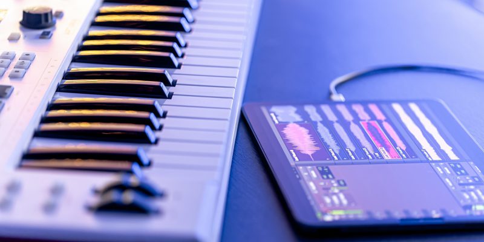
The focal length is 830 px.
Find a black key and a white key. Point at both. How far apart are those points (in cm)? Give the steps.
Black key: pixel (89, 153), depth ≈ 54.7 cm
White key: pixel (186, 148), depth ≈ 56.0 cm
Offset across the image ≈ 6.3 cm
Depth offset = 56.0 - 54.7 = 1.3 cm
Distance = √(offset across the image² + depth offset²) = √(6.3² + 1.3²) = 6.4 cm
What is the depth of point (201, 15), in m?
0.72
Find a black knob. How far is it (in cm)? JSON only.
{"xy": [37, 17], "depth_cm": 64.4}
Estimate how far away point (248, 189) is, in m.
0.58
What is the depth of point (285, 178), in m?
0.57
